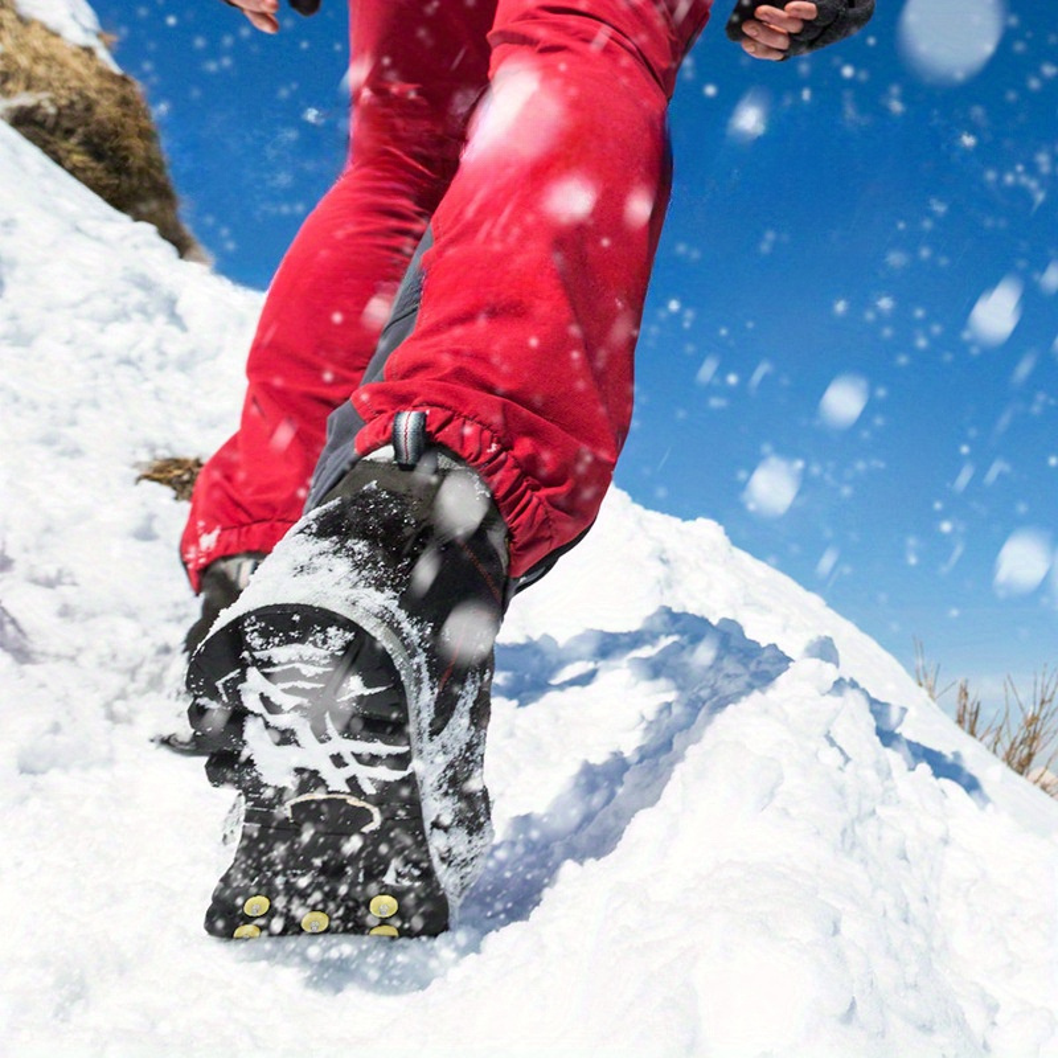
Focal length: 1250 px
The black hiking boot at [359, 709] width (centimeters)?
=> approx. 13.0 cm
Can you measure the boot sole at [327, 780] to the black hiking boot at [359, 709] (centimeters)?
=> approx. 4.2 cm
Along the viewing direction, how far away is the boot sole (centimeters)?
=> approx. 53.6 cm
